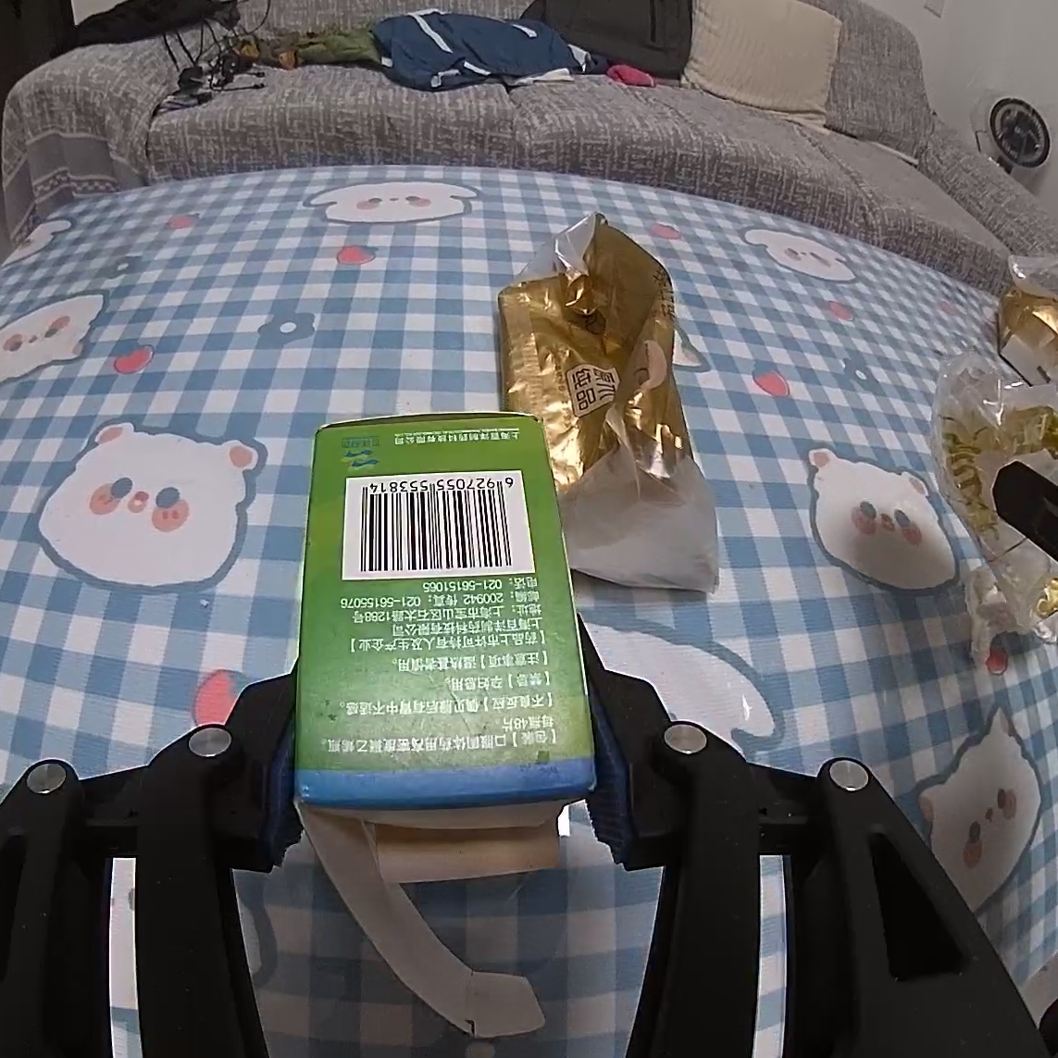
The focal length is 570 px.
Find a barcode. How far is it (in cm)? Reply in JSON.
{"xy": [441, 523], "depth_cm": 10.0}
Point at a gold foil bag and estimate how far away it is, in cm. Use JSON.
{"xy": [586, 318], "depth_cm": 24.8}
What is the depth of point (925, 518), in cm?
21.8
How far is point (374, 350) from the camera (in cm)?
26.6
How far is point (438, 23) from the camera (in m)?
0.829
